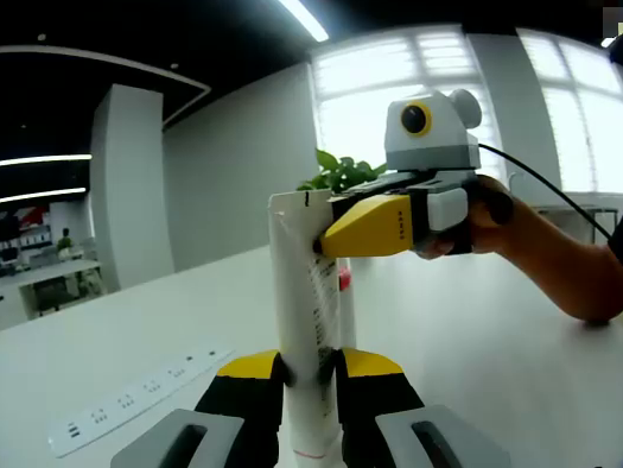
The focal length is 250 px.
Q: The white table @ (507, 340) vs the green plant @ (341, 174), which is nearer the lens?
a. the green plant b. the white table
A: b.
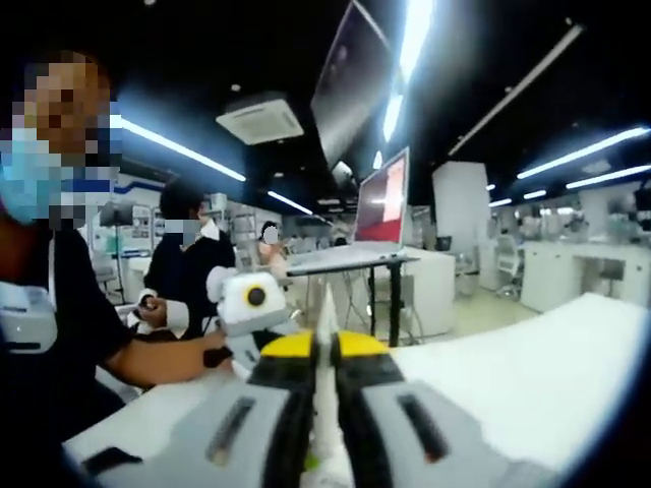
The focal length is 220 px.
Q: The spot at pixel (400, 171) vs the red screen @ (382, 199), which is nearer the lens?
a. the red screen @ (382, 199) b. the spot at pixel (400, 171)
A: b.
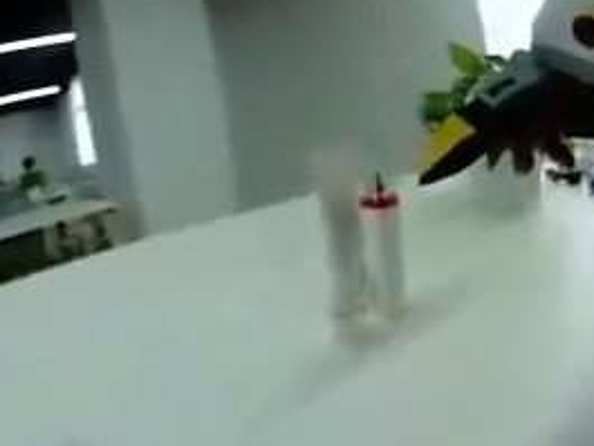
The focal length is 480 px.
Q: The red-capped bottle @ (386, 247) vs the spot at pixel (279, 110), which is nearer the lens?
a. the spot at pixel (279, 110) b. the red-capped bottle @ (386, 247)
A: b.
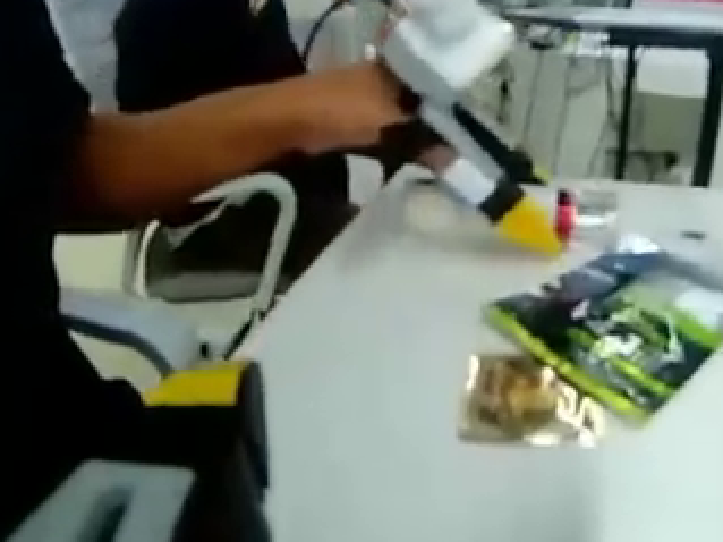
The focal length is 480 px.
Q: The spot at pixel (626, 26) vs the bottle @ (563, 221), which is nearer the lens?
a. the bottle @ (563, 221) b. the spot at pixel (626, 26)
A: a.
